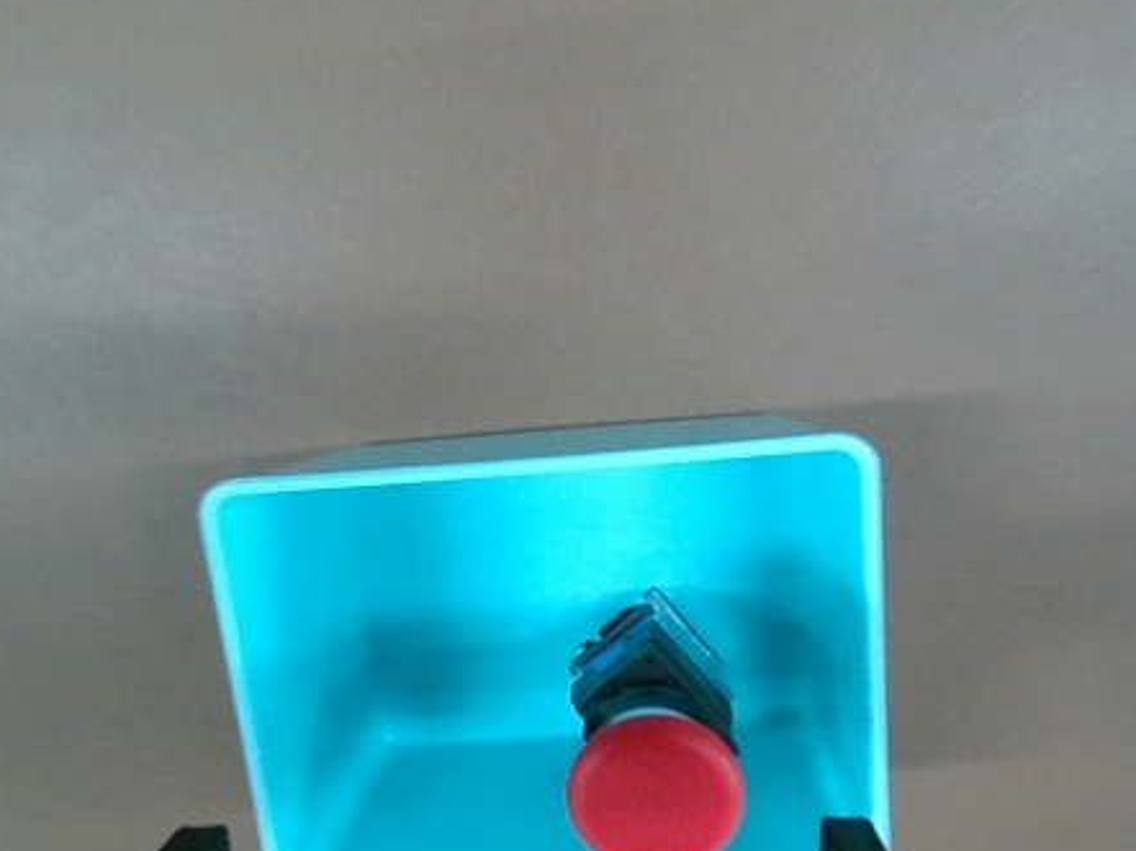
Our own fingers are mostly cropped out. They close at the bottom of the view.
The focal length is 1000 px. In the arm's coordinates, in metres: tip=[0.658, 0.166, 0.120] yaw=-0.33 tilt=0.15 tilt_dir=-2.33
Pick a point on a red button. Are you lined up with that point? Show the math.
Red button: at (656, 795)
Going straight down, the gripper lands at: (585, 588)
Gap right in the image ≈ 0.020 m
Gap up in the image ≈ -0.019 m
Image right, in the arm's axes = (cos(yaw), sin(yaw)) = (cos(-0.33), sin(-0.33)) = (0.946, -0.324)
Image up, in the arm's axes = (-sin(yaw), cos(yaw)) = (0.324, 0.946)
Move = gap right · image right + gap up · image up = 0.020 · (0.946, -0.324) + (-0.019) · (0.324, 0.946) = (0.013, -0.024) m
Target = tip + move = (0.658, 0.166) + (0.013, -0.024) = (0.671, 0.142) m
Length of the move = √(0.013² + (-0.024)²) = 0.027 m
Lined up (within 0.02 m)? 0.027 ≥ 0.02, so no
